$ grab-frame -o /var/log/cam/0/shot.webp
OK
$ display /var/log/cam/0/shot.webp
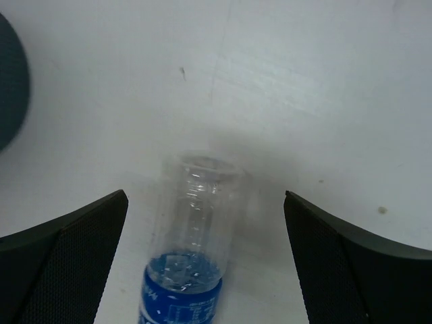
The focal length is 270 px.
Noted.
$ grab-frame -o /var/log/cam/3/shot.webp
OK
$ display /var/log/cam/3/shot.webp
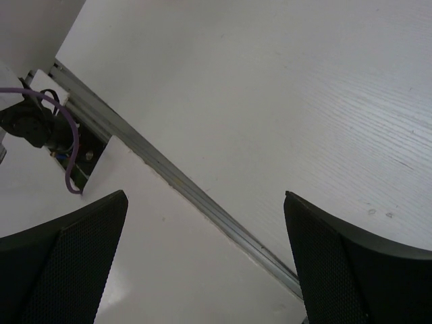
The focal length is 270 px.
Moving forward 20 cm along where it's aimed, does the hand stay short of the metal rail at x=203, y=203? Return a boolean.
false
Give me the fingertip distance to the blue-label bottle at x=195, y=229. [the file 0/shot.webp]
About 11.3 cm straight-line.
